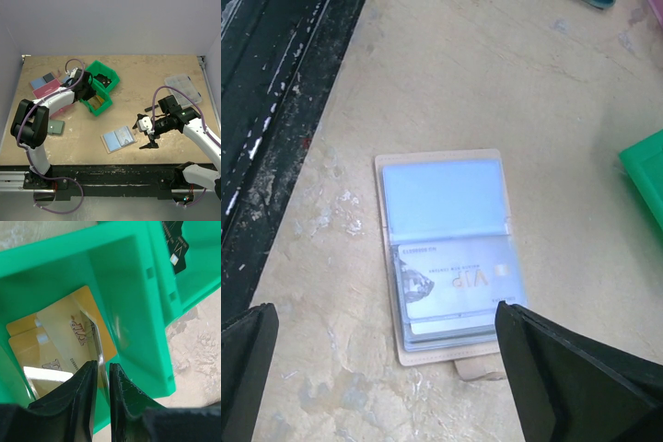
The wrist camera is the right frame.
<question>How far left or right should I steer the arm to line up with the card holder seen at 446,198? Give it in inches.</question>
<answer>Right 1.8 in</answer>
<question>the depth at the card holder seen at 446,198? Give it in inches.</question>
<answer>12.2 in</answer>
